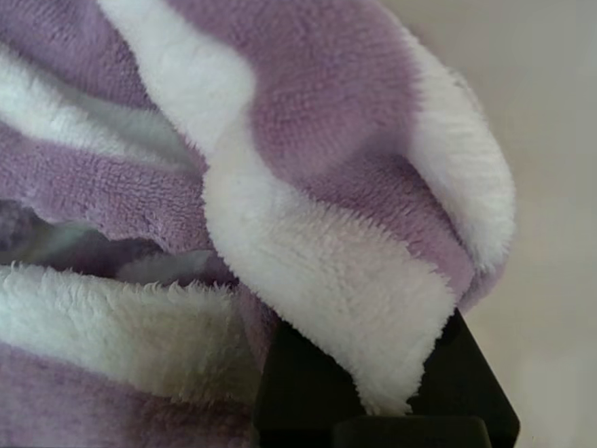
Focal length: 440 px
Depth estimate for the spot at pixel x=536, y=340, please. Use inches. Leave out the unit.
7.1
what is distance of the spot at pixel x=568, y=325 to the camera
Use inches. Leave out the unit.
6.8
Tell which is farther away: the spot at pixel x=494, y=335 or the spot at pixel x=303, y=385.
spot at pixel x=494, y=335
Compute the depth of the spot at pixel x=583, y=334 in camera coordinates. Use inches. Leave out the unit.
6.8
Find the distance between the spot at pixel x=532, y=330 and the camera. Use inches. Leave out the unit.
7.1
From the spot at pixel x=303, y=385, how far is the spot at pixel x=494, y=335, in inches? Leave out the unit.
5.5
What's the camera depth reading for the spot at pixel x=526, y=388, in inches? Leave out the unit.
7.3
